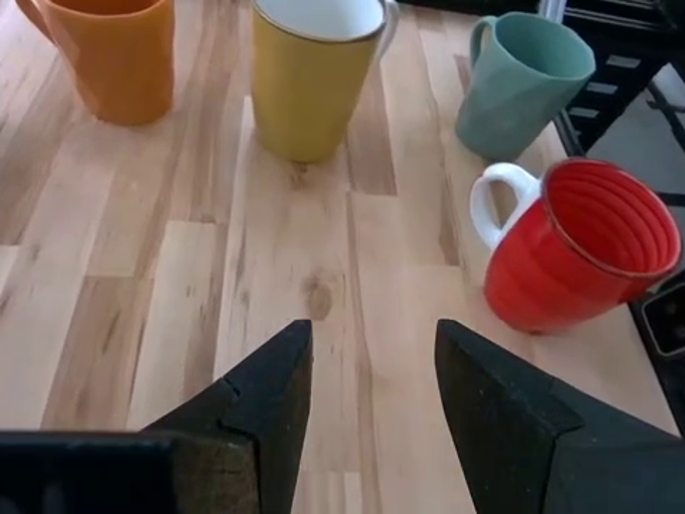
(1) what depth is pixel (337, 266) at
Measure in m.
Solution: 0.340m
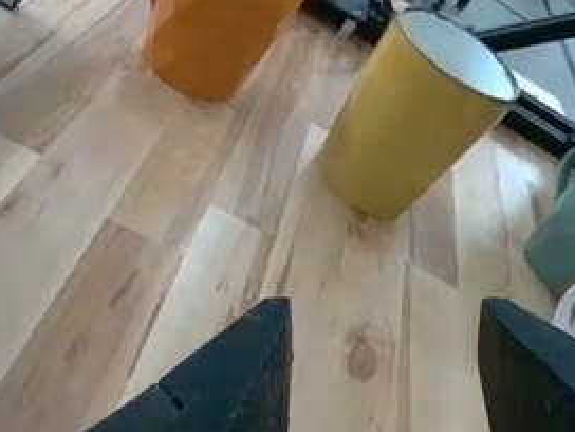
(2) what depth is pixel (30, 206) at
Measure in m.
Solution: 0.336m
